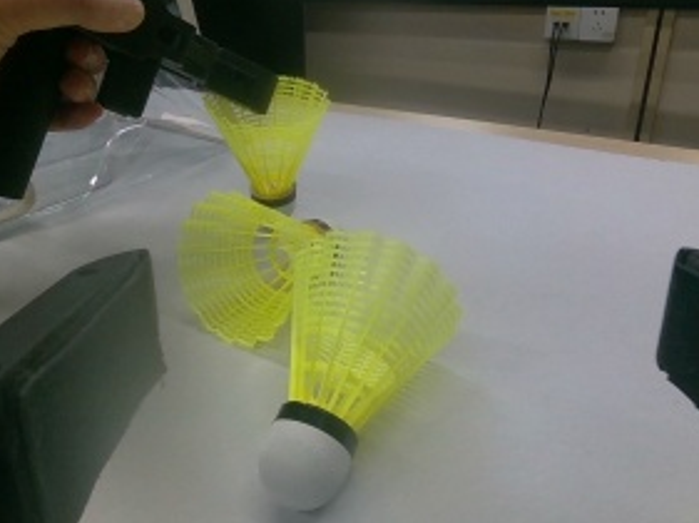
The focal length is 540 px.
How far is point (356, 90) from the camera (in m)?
1.847
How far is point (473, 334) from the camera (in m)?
0.227
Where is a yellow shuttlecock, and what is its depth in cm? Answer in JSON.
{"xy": [376, 307], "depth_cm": 17.7}
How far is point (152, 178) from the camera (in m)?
0.407
